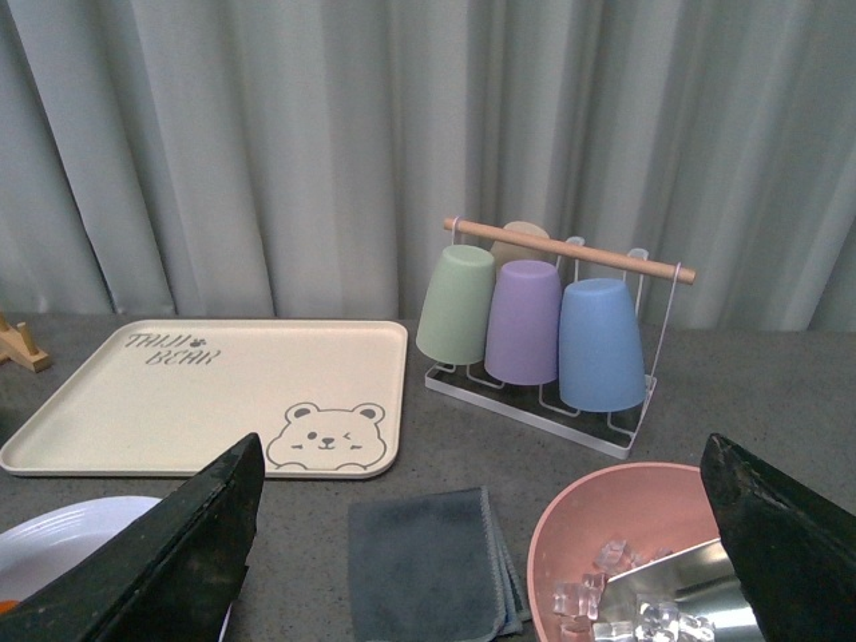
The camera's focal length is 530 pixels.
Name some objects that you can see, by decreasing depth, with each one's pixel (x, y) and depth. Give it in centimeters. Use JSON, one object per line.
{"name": "wooden stand", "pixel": [18, 345], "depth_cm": 63.5}
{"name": "cream bear tray", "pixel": [323, 399], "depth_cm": 58.9}
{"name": "green cup", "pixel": [454, 321], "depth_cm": 53.4}
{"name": "cup rack", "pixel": [614, 435], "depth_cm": 52.8}
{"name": "purple cup", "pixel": [524, 316], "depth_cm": 49.5}
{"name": "blue cup", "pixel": [601, 359], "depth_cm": 46.5}
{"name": "dark gray cloth", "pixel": [436, 567], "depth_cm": 40.1}
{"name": "white plate", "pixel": [36, 551], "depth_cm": 39.5}
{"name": "pink bowl", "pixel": [650, 506], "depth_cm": 38.0}
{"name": "clear ice cube", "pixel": [614, 558], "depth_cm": 36.8}
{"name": "clear ice cube", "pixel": [597, 581], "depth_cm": 35.9}
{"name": "clear ice cube", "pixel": [571, 599], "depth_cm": 34.2}

